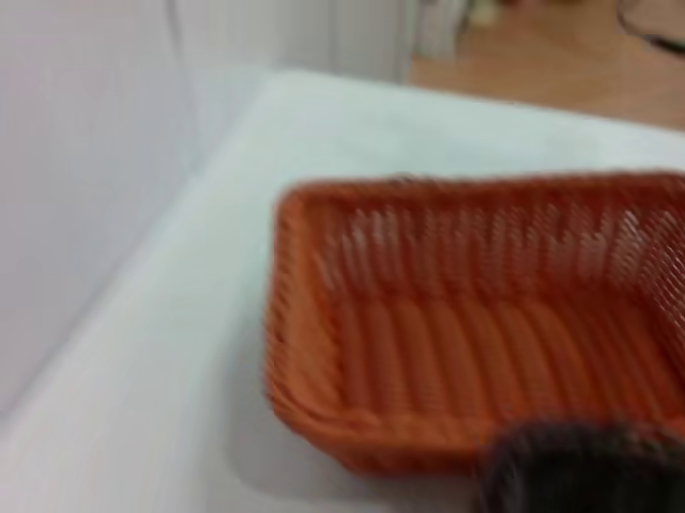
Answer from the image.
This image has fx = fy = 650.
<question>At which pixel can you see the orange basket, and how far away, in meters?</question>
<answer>x=481, y=331, 0.551 metres</answer>
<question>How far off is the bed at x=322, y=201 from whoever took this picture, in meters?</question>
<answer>I can't tell, because I don't see any bed.</answer>
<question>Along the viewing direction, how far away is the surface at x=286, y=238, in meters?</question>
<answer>0.498 metres</answer>
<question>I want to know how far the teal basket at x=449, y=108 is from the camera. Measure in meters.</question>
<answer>I can't see the teal basket here.</answer>
